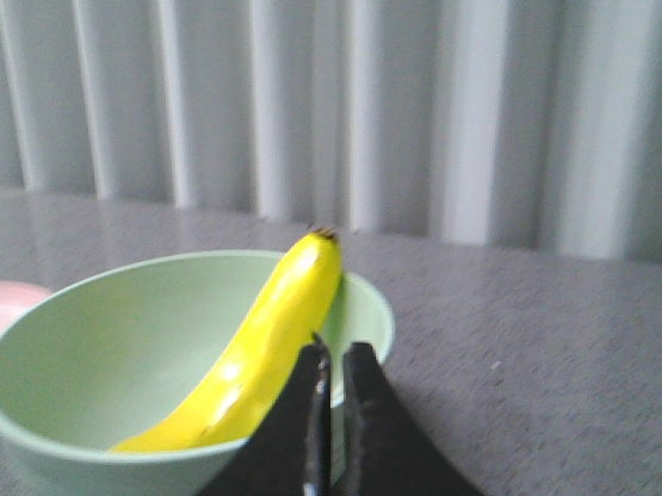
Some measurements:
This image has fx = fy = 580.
<question>Please report the distance between the lens and pixel (6, 222). I need it in centimetres. Digits only.</question>
<answer>78.0</answer>
<question>From where this photo was taken, how far away is pixel (530, 105)? I need it in centimetres. Digits only.</question>
<answer>62.1</answer>
<question>Is pixel (552, 229) nearer than 34 cm to the camera or not? Yes or no?</question>
<answer>no</answer>
<question>Does pixel (11, 389) appear deeper in the image than pixel (205, 47)? Yes or no?</question>
<answer>no</answer>
<question>Distance between pixel (11, 389) and pixel (530, 105) please
I need it in centimetres. Digits only.</question>
<answer>54.2</answer>
<question>Can you tell how far pixel (98, 41) is from the camera? I need it in centimetres. Digits only.</question>
<answer>79.4</answer>
<question>Depth estimate for pixel (248, 39), please. I need it in centimetres. Digits only.</question>
<answer>72.4</answer>
<question>Give an estimate of the distance between pixel (248, 39) and pixel (6, 222). I need it in centimetres. Digits only.</question>
<answer>40.2</answer>
